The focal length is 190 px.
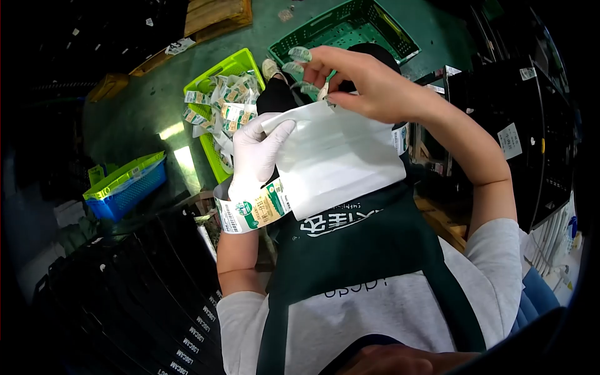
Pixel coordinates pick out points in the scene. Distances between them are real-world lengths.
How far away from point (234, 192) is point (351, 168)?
184 mm

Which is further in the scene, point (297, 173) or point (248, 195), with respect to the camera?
point (297, 173)

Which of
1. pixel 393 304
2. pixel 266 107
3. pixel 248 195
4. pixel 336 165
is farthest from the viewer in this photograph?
pixel 266 107

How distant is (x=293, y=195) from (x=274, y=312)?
0.183 metres

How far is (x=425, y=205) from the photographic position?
32.06 inches

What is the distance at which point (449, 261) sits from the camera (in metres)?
0.165

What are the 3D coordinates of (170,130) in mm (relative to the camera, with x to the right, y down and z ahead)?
(-835, -378, 1029)

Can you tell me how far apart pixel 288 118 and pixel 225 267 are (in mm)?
287

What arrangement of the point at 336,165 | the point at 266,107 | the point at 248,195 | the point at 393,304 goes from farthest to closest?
the point at 266,107
the point at 336,165
the point at 248,195
the point at 393,304

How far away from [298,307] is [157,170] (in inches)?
48.89

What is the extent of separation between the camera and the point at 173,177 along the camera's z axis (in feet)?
3.691

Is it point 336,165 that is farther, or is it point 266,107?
point 266,107

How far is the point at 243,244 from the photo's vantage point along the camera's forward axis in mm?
317

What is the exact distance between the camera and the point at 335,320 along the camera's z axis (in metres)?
0.178

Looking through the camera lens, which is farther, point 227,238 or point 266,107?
point 266,107

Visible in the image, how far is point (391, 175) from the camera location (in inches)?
11.86

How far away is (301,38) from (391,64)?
662 millimetres

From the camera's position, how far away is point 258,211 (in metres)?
0.287

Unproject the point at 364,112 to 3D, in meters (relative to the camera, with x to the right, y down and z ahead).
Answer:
(0.070, -0.078, 0.180)

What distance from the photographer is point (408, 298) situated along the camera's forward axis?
0.156 m

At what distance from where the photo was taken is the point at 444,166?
1.770 ft

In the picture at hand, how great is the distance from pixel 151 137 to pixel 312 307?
4.852ft

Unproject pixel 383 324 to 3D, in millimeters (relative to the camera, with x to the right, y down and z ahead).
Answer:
(91, 145, 150)
